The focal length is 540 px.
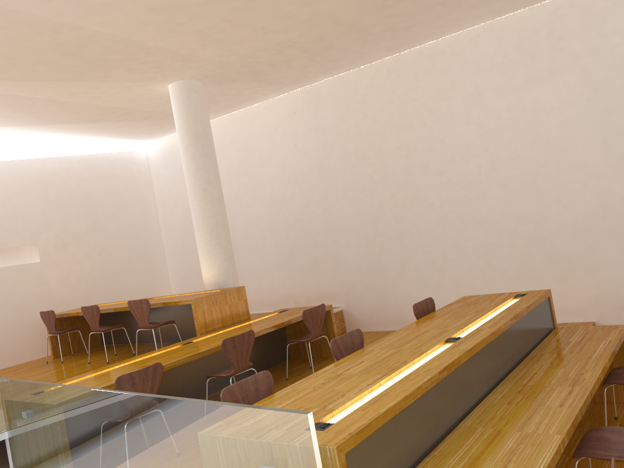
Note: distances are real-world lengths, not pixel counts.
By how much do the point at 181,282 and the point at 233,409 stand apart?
768 centimetres

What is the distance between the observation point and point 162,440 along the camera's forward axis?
2552mm

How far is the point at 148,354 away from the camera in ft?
16.1

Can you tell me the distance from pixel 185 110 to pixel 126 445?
4585 mm

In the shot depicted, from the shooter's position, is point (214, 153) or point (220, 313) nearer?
point (220, 313)

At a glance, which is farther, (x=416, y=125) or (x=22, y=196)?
(x=22, y=196)

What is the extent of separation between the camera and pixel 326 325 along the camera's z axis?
20.0 ft

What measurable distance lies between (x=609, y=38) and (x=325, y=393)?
15.5 feet

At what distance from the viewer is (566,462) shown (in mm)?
3431

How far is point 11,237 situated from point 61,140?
1.76 m

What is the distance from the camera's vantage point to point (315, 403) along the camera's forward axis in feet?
8.34

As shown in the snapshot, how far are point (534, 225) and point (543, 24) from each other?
2.11 metres

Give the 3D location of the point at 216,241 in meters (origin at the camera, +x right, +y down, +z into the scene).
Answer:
(-1.15, 0.08, 6.53)

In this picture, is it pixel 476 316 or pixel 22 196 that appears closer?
pixel 476 316

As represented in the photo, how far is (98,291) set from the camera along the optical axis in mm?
8661

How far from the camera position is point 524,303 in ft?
13.4

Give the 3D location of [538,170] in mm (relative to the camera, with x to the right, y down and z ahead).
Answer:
(2434, -685, 5810)

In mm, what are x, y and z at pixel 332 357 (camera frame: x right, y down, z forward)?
(231, 1394, 6105)

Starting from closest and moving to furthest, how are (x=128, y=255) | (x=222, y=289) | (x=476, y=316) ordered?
1. (x=476, y=316)
2. (x=222, y=289)
3. (x=128, y=255)

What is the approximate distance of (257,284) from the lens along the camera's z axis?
8475 millimetres

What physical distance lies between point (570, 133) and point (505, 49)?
3.82 feet

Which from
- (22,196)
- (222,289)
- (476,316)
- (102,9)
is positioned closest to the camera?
(476,316)

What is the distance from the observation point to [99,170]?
8.99 m
